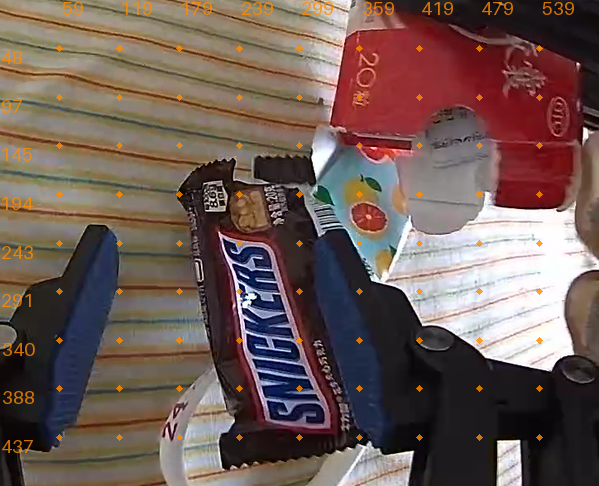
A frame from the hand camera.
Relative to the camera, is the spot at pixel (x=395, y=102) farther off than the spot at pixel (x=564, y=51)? Yes.
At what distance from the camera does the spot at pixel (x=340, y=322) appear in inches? ~4.2 in.
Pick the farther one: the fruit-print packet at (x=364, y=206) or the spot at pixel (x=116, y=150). The fruit-print packet at (x=364, y=206).
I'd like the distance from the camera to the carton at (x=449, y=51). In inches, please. ~5.6 in.
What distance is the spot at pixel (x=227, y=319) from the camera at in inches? ~4.9 in.
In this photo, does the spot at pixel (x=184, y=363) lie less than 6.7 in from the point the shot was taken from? Yes.
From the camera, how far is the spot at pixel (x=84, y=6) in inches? ~5.0 in.
